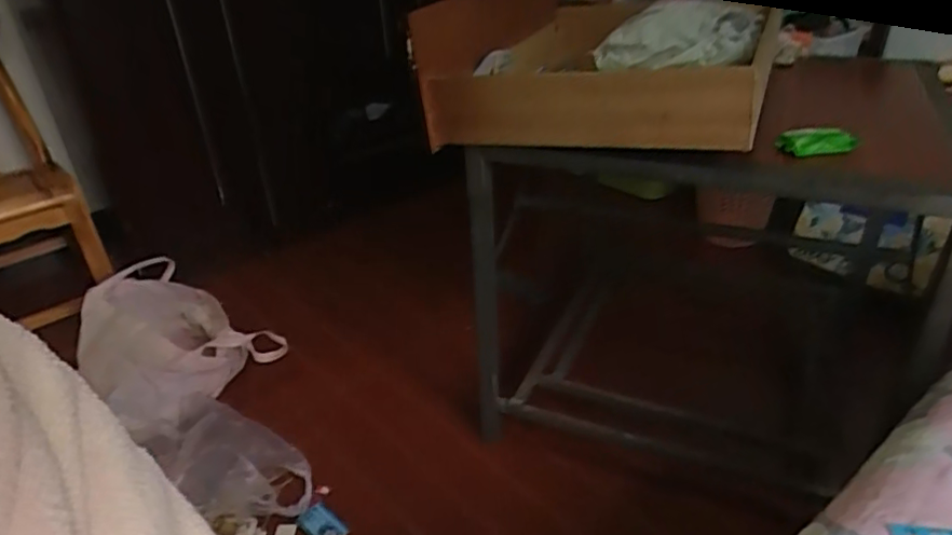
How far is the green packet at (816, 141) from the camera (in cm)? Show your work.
Edge pixels: (775, 145), (857, 137)
Real size ≈ 10.6 cm
Size in the image = √((857 - 775)² + (145 - 137)²) = 82 px
Focal length ≈ 640 px
Distance from the camera = focal length × real size / size in the image = 640 × 10.6 / 82 = 82.7 cm
